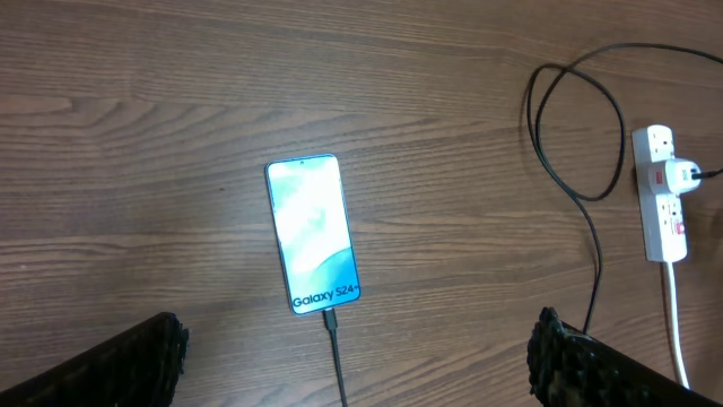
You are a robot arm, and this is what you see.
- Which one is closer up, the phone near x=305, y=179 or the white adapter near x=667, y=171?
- The phone, it seems.
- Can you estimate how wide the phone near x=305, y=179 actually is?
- That'd be about 7.4 cm.
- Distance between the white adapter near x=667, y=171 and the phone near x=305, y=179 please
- Looks like 51.1 cm.
